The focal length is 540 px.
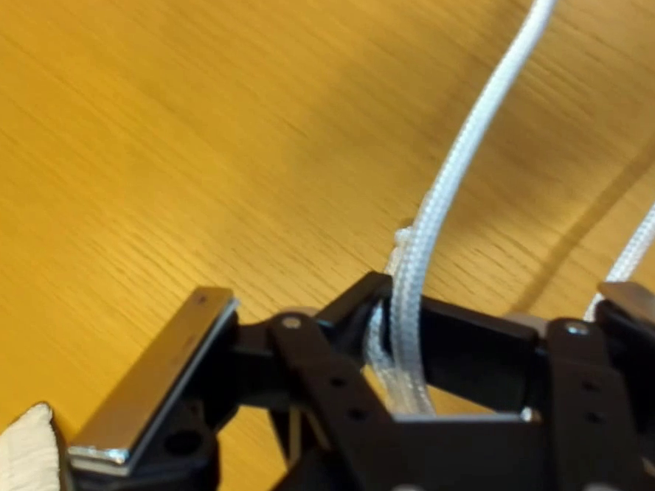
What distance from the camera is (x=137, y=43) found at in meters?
0.246

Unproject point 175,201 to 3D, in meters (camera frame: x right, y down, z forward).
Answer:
(-0.074, -0.021, 0.259)

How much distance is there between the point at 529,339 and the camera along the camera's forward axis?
123 mm

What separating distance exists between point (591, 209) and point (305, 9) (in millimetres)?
141

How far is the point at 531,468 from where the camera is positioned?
8.2cm

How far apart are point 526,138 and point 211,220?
0.142 metres

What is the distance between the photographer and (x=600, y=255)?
22.3cm

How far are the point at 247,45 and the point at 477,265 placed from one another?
13.8 centimetres

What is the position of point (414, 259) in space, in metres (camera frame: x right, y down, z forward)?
(0.024, 0.004, 0.152)

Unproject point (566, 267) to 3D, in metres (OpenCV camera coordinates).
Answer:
(0.096, 0.009, 0.227)

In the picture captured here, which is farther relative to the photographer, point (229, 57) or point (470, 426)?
point (229, 57)

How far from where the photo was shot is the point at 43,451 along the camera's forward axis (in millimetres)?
304

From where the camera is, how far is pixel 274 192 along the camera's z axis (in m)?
0.247

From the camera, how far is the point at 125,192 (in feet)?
0.867

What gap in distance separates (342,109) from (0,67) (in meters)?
0.182

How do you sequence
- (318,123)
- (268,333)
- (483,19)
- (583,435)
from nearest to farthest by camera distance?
(583,435) → (268,333) → (483,19) → (318,123)

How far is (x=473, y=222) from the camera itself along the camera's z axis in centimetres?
23.0

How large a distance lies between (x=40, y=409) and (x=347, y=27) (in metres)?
0.272

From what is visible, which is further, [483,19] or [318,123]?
[318,123]

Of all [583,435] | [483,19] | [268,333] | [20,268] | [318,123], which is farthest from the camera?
[20,268]

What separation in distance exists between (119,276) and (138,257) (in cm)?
1.7

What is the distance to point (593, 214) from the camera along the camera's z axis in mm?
220
